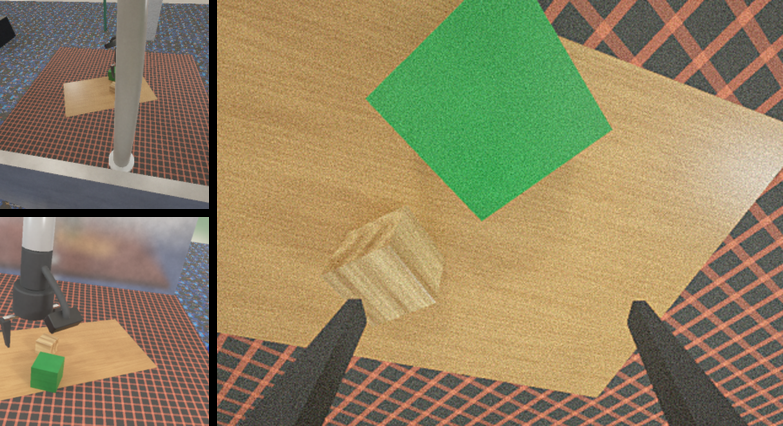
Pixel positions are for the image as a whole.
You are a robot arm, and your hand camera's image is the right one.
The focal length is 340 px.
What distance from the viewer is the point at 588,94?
0.112m

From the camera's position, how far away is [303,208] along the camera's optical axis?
195mm

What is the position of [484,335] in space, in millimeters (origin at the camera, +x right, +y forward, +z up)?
(-12, 248, -92)

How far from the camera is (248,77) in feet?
0.533

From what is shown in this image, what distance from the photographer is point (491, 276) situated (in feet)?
0.724

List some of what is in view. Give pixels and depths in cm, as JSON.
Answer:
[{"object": "cube", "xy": [386, 267], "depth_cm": 16.4}]

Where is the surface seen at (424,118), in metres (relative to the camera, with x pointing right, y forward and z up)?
(-0.024, 0.115, 0.030)

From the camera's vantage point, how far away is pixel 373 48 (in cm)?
15.7

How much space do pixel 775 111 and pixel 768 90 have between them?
0.012 m

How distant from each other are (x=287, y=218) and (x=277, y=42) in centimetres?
9.1

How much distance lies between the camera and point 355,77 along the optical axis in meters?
0.163

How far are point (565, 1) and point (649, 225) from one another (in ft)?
0.409

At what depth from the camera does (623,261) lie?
21.6 centimetres

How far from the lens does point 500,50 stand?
10.6 centimetres
